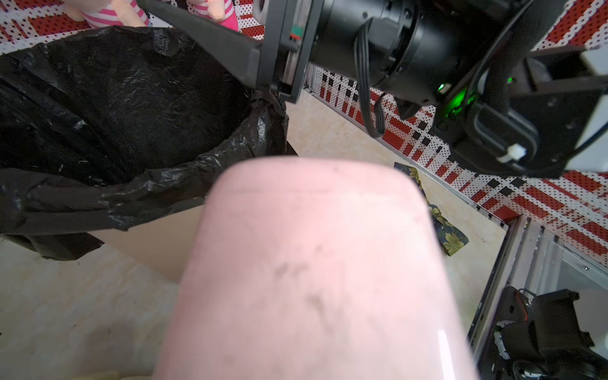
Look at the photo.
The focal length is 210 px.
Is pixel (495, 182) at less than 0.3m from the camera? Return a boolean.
False

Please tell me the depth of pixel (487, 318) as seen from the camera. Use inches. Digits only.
15.1

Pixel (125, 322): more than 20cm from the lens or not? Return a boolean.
True

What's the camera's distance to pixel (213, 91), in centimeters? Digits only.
28.9

